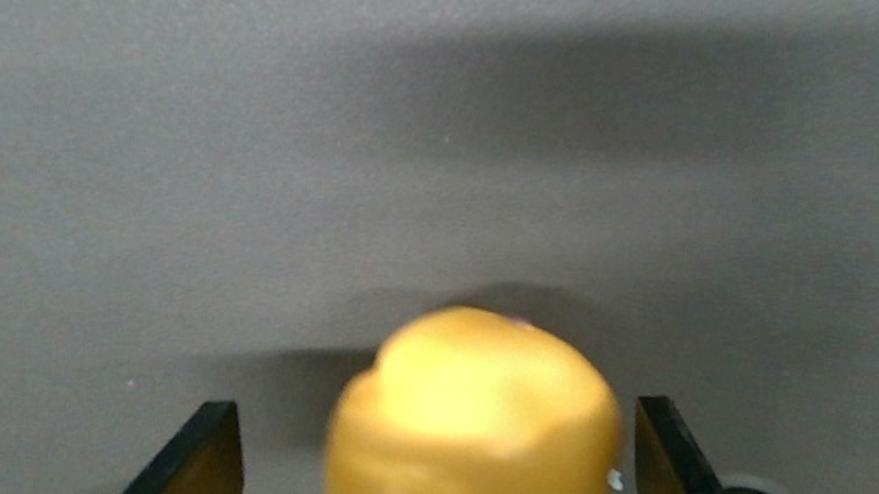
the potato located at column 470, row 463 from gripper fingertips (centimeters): 3.4
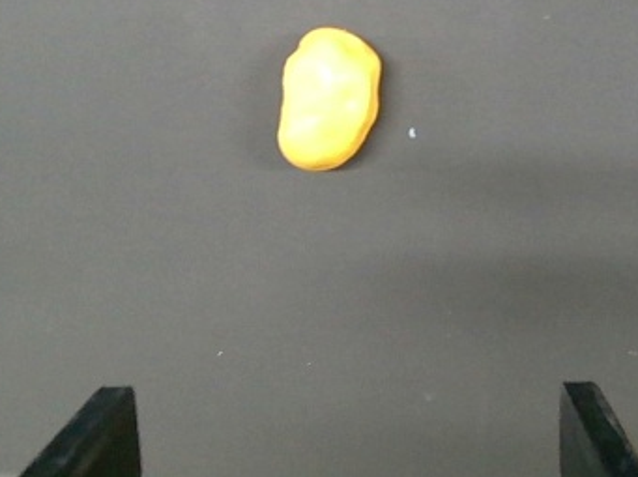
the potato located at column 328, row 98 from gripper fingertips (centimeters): 31.0
